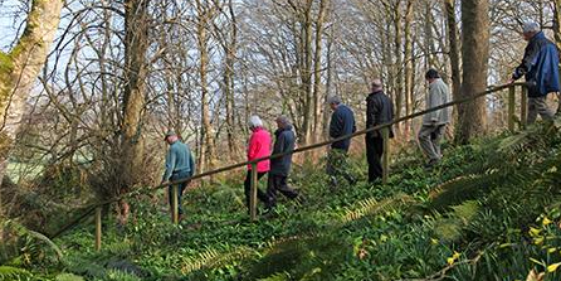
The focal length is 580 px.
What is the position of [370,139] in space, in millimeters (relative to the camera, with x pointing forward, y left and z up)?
(9129, -1428, 20)

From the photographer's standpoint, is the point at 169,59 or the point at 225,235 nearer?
the point at 225,235

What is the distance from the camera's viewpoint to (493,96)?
23.5 meters

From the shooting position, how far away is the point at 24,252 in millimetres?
7820

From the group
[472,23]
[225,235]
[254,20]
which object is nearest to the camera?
[225,235]

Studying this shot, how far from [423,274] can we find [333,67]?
31.0m

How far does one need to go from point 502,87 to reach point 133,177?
812 centimetres

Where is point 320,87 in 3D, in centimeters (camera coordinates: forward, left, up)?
(2795, -192, 255)

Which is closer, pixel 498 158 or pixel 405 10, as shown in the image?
pixel 498 158

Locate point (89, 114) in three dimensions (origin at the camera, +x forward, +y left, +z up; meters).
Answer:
(11.43, 3.73, 0.51)

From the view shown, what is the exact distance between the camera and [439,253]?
3591 millimetres

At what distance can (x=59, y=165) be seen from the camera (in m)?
11.0

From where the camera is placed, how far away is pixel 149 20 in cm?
1116

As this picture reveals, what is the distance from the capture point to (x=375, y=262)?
13.5 ft

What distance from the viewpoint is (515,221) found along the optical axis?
359cm

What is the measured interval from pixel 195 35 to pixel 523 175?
8554 mm

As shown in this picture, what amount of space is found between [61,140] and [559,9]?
16815mm

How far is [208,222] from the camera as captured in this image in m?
9.80

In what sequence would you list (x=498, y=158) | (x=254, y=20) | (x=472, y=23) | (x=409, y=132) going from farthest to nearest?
(x=254, y=20) → (x=409, y=132) → (x=472, y=23) → (x=498, y=158)

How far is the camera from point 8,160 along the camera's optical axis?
7679 millimetres

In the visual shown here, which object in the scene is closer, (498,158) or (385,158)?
(498,158)

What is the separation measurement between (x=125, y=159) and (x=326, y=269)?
8.85m

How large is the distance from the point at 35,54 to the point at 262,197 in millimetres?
4166
